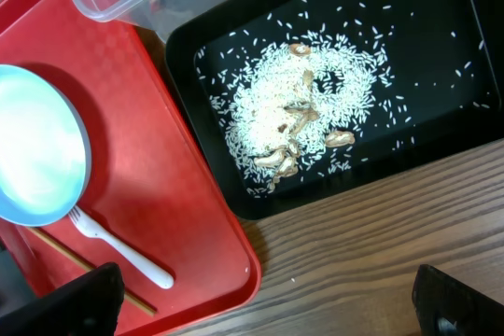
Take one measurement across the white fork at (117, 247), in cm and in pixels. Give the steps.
Real span ≈ 15.2 cm
Opposite edges: (70, 213), (171, 287)
Apparent span = √((171 − 70)² + (287 − 213)²) = 125 px
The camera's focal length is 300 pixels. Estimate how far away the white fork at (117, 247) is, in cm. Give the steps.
Distance from the camera = focal length × real span / apparent span = 300 × 15.2 / 125 = 36.5 cm
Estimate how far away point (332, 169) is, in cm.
30.0
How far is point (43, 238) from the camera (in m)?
0.383
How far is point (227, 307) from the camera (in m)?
0.340
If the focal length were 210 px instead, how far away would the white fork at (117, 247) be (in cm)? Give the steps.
Distance from the camera = focal length × real span / apparent span = 210 × 15.2 / 125 = 25.5 cm
